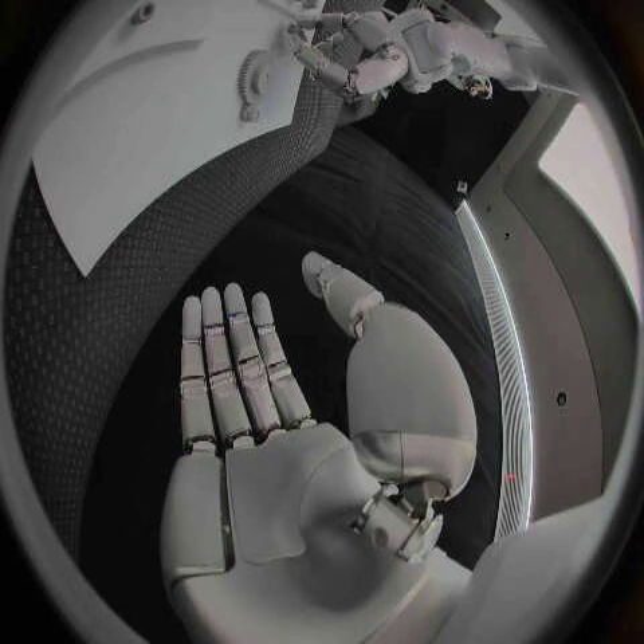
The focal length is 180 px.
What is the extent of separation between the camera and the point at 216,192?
0.210 m

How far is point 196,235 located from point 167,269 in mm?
59

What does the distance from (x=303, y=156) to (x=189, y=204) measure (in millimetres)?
420

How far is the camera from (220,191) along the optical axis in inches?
8.54

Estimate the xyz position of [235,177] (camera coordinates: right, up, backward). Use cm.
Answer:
(-13.0, 18.2, -23.2)

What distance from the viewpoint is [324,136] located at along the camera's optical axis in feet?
1.684

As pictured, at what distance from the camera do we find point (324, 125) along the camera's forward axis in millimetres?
452

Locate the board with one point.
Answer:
(149,136)

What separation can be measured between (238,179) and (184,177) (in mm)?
118

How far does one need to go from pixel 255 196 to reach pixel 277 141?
0.102m

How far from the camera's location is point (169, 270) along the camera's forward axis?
187mm

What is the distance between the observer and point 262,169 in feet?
0.969

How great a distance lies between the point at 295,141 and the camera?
35.5 cm

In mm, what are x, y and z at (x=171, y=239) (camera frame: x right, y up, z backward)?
(-179, 80, -167)

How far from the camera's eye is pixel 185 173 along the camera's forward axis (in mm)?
140
